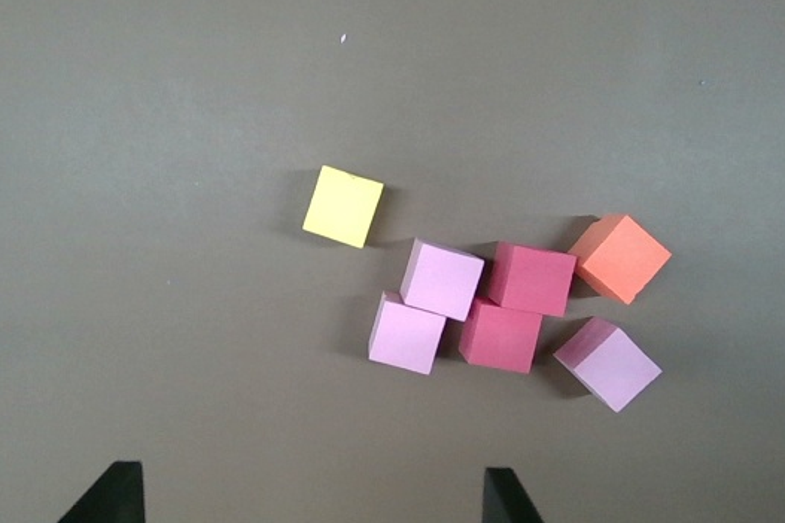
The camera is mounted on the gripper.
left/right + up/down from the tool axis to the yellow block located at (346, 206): 0.2 inches right and 3.8 inches up to line up with the yellow block located at (346, 206).
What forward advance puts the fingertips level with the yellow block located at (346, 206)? Close to 15.0 inches.
